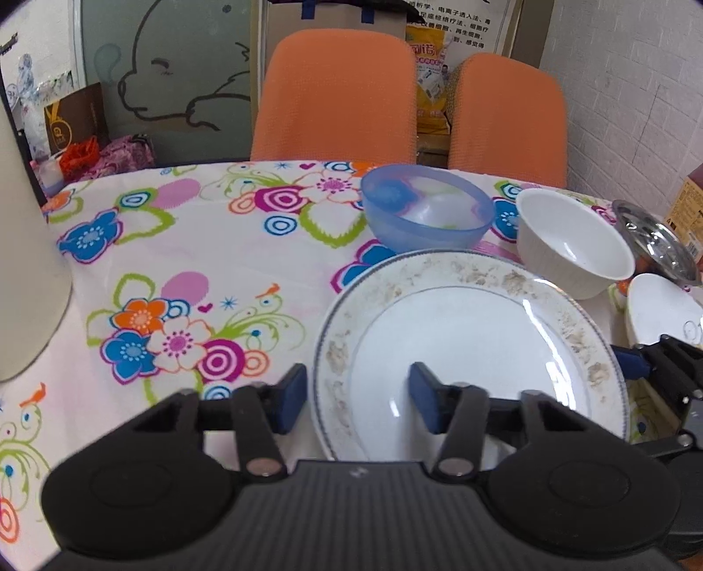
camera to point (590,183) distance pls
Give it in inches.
31.7
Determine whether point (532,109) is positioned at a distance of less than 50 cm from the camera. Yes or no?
No
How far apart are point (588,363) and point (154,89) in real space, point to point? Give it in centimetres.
152.2
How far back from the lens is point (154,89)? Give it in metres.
0.932
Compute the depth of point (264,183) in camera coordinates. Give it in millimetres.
294
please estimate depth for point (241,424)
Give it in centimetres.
7.6
